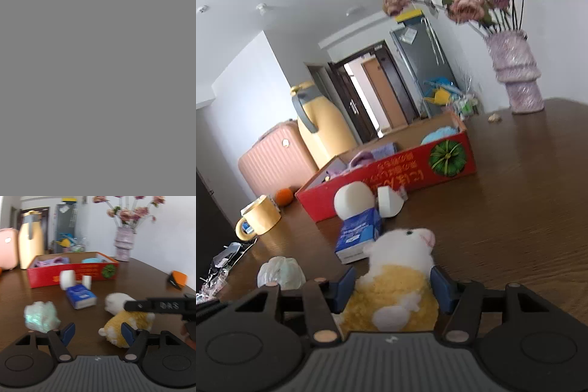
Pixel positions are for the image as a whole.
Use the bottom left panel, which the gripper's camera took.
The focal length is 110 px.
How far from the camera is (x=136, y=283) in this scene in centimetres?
43.4

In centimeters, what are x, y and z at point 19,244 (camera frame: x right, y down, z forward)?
(-40.7, -26.1, 44.3)

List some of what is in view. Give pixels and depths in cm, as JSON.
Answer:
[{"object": "crumpled pale green plastic bag", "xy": [41, 316], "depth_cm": 17.7}]

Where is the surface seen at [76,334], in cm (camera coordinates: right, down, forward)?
(-4.2, 7.7, 20.4)

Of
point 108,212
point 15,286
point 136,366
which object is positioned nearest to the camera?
point 136,366

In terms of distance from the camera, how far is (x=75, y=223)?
2618 millimetres

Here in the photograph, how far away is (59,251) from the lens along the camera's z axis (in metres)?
2.90

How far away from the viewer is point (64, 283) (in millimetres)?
308

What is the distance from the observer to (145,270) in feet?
2.04

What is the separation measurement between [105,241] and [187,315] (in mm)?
1500

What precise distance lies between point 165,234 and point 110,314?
704mm

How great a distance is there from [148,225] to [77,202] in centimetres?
268.5

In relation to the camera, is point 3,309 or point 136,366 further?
point 3,309

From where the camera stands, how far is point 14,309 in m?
0.24

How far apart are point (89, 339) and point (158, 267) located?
0.75 meters

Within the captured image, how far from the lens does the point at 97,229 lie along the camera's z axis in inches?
61.51

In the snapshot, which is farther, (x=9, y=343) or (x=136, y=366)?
(x=9, y=343)

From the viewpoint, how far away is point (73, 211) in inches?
95.35
